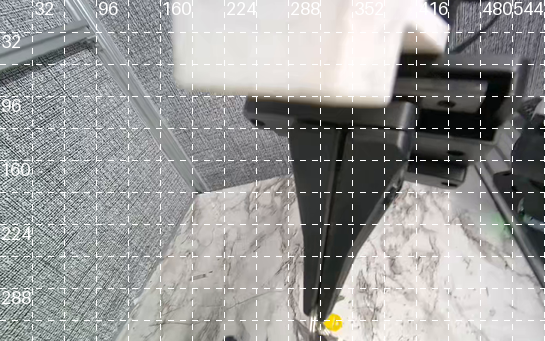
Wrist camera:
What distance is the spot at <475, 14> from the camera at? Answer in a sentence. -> I'd estimate 53.0 centimeters.
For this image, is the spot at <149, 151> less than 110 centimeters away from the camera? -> Yes.
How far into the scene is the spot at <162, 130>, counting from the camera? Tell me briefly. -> Maybe 78.7 centimeters.
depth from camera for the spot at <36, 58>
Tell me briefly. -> Maybe 54.3 centimeters.
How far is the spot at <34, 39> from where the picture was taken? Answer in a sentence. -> The camera is 52.6 centimeters from the spot at <34, 39>.
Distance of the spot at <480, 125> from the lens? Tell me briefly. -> 10.4 centimeters from the camera.
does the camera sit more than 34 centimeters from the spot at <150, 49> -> Yes.
